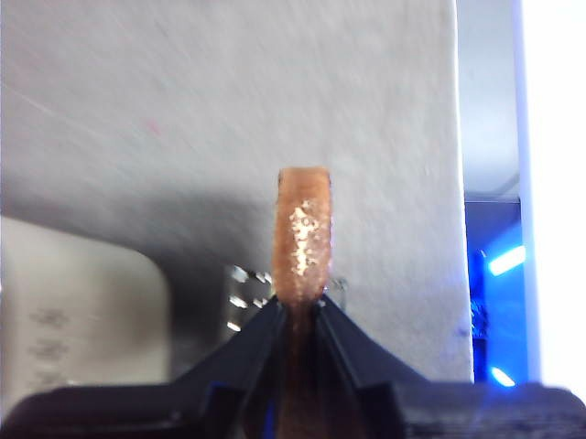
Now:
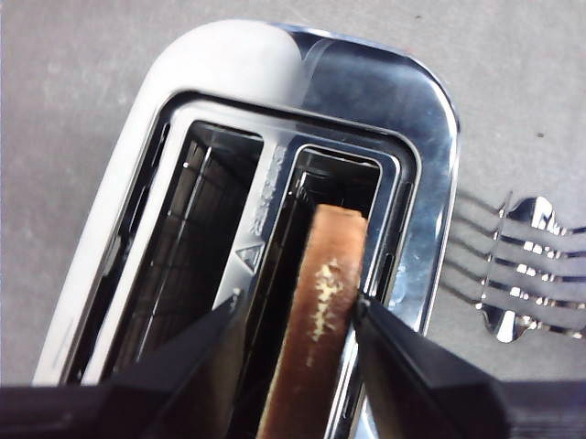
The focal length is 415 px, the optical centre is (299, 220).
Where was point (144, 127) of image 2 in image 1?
out of view
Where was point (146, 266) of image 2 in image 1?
out of view
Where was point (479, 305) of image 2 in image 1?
hidden
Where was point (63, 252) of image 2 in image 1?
out of view
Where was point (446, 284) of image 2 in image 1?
hidden
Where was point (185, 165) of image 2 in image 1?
out of view
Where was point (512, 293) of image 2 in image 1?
hidden
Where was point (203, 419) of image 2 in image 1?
on the gripper
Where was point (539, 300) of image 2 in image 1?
hidden
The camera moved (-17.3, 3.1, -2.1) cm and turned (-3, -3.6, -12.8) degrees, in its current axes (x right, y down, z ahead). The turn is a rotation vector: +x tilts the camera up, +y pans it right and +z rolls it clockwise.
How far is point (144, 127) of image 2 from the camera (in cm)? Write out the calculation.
Same point in image 1: out of view, so can't triangulate
Depth by eye ≈ 19.5 cm
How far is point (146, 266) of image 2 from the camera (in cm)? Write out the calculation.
Same point in image 1: out of view, so can't triangulate
Depth by eye ≈ 19.3 cm
